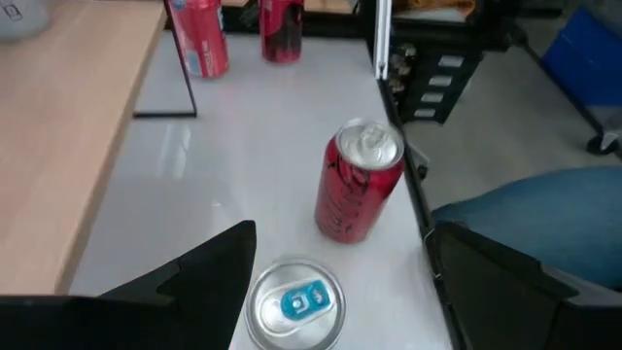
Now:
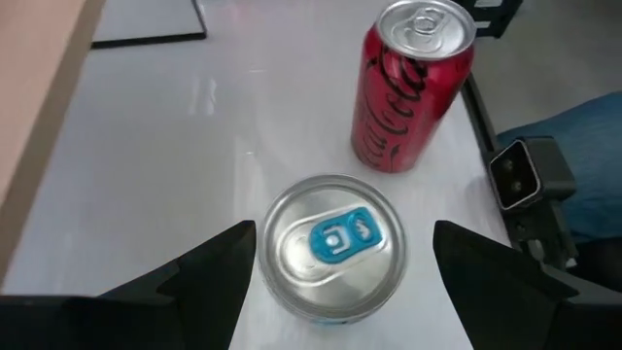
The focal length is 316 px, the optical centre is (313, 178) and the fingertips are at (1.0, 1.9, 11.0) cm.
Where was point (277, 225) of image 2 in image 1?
[258, 291]
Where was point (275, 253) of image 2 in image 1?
[256, 311]
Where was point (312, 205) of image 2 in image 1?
[284, 277]
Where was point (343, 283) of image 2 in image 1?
[302, 334]
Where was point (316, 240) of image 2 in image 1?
[285, 303]
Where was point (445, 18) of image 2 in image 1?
[384, 137]
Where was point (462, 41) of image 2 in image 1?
[394, 156]
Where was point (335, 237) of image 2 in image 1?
[299, 301]
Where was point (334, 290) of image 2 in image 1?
[296, 339]
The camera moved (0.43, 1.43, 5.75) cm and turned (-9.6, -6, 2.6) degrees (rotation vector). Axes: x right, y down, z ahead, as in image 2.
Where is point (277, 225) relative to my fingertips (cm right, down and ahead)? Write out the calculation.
Match in image 1: (258, 291)
Lens distortion: small
Without the rotation = (258, 291) rotated by (9.6, 6, -2.6) degrees = (297, 235)
Disparity in x = 297 - 277 = 20 px
Pixels from centre = 297 - 313 = -16 px
Depth = (focal length * move right - pixels from centre * move ahead) / disparity = (316 * 0.43 - (-16) * 5.75) / 20 = (135.88 - (-92)) / 20 = 227.88 / 20 = 11.4 cm
Right of the camera = (x - centre x) * depth / focal length = (277 - 313) * 11.4 / 316 = -1.3 cm
Down from the camera = (y - centre y) * depth / focal length = (225 - 178) * 11.4 / 316 = 1.7 cm
From the fingertips = (right, down, depth) - fingertips = (-1.3, 1.7, 11.4) - (1.0, 1.9, 11.0) = (-2.3, -0.2, 0.4) cm
Between the fingers? maybe
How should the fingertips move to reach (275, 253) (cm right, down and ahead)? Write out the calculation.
Match in image 1: (256, 311)
Lens distortion: small
Without the rotation = (256, 311) rotated by (9.6, 6, -2.6) degrees = (296, 253)
Disparity in x = 296 - 275 = 21 px
Pixels from centre = 296 - 313 = -17 px
Depth = (focal length * move right - pixels from centre * move ahead) / disparity = (316 * 0.43 - (-17) * 5.75) / 21 = (135.88 - (-97.75)) / 21 = 233.63 / 21 = 11.1 cm
Right of the camera = (x - centre x) * depth / focal length = (275 - 313) * 11.1 / 316 = -1.3 cm
Down from the camera = (y - centre y) * depth / focal length = (253 - 178) * 11.1 / 316 = 2.6 cm
From the fingertips = (right, down, depth) - fingertips = (-1.3, 2.6, 11.1) - (1.0, 1.9, 11.0) = (-2.3, 0.7, 0.1) cm
Between the fingers? maybe
